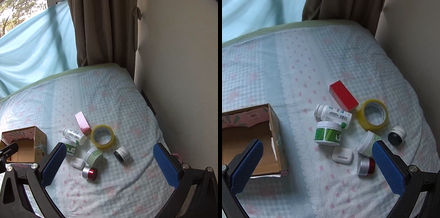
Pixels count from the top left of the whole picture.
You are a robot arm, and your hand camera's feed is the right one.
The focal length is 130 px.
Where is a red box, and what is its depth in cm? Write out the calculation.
Position in the image: (343, 98)
Edge pixels: (332, 83), (353, 109)
Size in the image = √((353 - 332)² + (109 - 83)²) = 33 px
Physical size ≈ 10.3 cm
Distance from the camera = focal length × physical size / size in the image = 130 × 10.3 / 33 = 40.6 cm
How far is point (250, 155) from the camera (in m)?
0.087
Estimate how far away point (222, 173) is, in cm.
5.7
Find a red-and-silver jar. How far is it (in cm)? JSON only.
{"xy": [366, 165], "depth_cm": 28.9}
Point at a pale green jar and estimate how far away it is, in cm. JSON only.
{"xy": [367, 143], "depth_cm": 30.4}
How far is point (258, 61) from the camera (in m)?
0.477
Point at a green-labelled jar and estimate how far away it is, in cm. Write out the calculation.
Position in the image: (328, 136)
Edge pixels: (315, 131), (340, 135)
Size in the image = √((340 - 315)² + (135 - 131)²) = 25 px
Physical size ≈ 6.4 cm
Distance from the camera = focal length × physical size / size in the image = 130 × 6.4 / 25 = 33.3 cm
